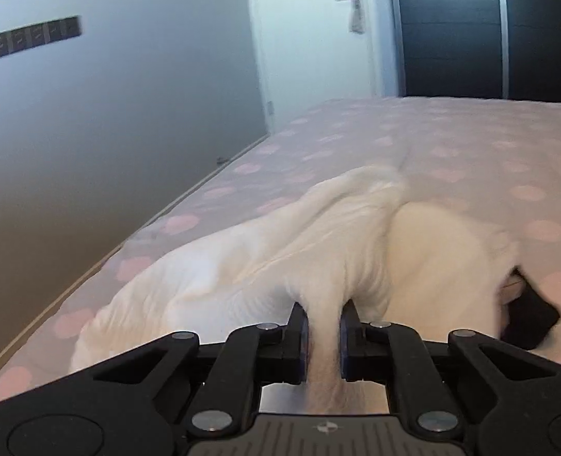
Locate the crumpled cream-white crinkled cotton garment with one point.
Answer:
(324, 244)

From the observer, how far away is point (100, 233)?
1.572 metres

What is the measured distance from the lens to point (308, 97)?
8.584 feet

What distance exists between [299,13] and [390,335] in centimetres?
267.7

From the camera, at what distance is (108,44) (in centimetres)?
143.5

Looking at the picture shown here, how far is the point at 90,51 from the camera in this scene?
4.472ft

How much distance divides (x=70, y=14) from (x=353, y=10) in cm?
172.1

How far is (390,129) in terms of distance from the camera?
1083mm

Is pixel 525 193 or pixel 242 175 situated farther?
pixel 242 175

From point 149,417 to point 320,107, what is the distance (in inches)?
59.41

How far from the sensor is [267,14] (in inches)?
94.97

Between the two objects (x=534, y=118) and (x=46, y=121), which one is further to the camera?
(x=46, y=121)

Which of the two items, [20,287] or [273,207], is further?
[20,287]

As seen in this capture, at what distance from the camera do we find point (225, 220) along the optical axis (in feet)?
2.411

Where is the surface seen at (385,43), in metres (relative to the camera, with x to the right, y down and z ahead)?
(0.649, -1.185, 2.209)

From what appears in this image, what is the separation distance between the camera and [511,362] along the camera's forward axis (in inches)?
2.82

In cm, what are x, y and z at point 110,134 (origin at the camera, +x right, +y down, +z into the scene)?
(-75.5, -39.7, 155.4)

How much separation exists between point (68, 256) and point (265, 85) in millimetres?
1879
